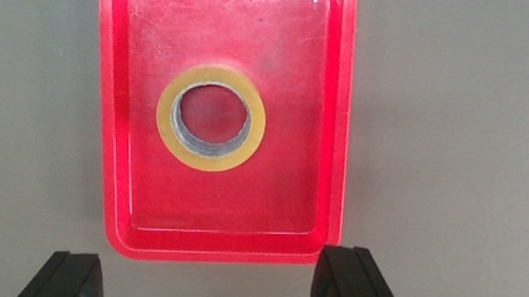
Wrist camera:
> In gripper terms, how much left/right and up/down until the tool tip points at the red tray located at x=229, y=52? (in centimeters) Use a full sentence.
Relative to where the gripper currently aims, the red tray lies 0.1 cm to the right and 7.4 cm up.
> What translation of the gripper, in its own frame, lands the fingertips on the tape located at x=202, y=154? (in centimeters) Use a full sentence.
In the end effector's own frame, reaching the tape located at x=202, y=154 takes a move of 2.9 cm to the left, 3.3 cm down and 35.3 cm forward.
